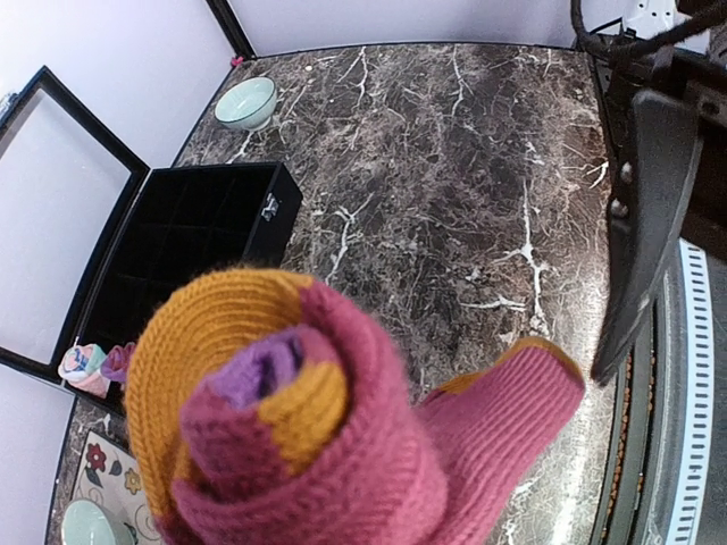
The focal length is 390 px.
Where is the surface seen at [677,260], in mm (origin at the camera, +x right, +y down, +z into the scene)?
(380, -16, 349)

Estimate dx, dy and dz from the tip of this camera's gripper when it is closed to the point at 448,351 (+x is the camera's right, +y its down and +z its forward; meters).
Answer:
(0.094, 0.026, 0.297)

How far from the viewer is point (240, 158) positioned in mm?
602

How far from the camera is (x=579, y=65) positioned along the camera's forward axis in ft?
1.68

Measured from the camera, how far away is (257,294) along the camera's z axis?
2.43 inches

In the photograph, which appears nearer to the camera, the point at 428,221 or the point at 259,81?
the point at 428,221

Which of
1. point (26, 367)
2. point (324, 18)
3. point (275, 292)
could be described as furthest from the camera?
point (324, 18)

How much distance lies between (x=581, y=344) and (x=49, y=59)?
0.77 m

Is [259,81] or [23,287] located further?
[259,81]

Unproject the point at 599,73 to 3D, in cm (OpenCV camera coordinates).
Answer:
(40.0, -32.7, 49.1)

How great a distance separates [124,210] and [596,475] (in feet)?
2.23

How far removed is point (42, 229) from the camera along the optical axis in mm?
413

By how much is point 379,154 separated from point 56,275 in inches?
19.44

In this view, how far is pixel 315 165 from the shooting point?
1.802ft

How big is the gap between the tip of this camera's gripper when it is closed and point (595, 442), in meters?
0.34

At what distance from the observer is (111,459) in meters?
0.42

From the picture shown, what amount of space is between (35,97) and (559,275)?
0.69 metres

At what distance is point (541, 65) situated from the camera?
0.53m

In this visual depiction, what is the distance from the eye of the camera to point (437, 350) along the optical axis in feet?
1.29

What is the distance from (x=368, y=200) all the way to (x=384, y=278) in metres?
0.11

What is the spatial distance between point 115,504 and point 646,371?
2.168ft

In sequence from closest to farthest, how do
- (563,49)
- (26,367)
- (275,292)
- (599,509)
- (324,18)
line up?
1. (275,292)
2. (599,509)
3. (26,367)
4. (563,49)
5. (324,18)

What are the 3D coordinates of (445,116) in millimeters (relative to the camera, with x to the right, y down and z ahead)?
(134, -230, 528)

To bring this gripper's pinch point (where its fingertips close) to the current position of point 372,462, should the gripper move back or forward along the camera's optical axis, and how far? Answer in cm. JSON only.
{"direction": "back", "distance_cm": 4.6}

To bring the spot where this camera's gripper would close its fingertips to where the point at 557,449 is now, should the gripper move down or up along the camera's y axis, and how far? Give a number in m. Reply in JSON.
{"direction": "down", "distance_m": 0.115}

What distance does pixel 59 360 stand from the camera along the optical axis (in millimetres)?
416

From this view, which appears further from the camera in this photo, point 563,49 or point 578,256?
point 563,49
